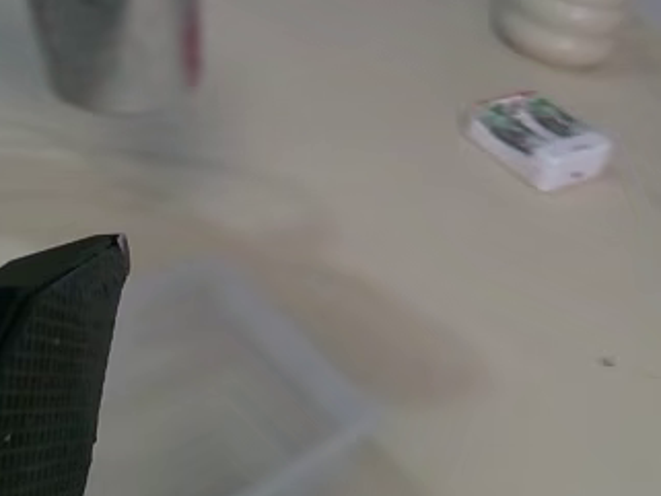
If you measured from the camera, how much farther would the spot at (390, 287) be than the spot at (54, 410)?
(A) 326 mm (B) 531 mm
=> A
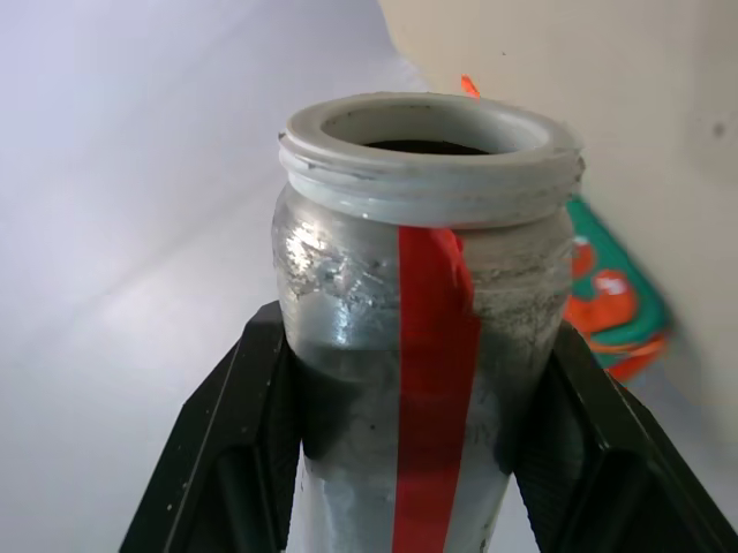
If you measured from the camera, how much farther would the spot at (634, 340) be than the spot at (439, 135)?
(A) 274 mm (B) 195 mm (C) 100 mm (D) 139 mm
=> A
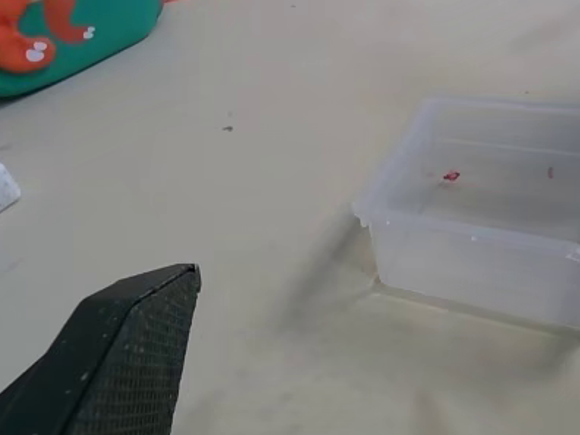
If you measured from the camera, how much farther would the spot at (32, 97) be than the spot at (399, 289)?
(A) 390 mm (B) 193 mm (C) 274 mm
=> C
